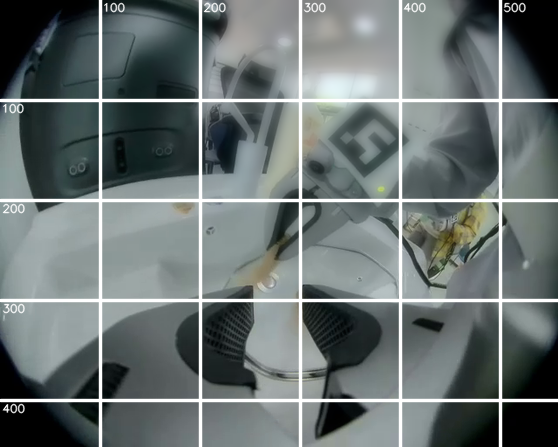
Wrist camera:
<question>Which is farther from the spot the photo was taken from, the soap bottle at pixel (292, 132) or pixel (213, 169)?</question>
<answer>pixel (213, 169)</answer>
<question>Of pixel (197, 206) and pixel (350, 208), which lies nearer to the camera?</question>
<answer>pixel (350, 208)</answer>
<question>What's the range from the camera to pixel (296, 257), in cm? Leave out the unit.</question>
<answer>36.8</answer>
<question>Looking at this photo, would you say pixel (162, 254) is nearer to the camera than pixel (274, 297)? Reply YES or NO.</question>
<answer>YES</answer>
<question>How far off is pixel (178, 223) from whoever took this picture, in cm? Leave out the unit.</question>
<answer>17.1</answer>
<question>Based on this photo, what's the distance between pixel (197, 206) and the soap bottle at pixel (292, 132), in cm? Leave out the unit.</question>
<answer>24.6</answer>
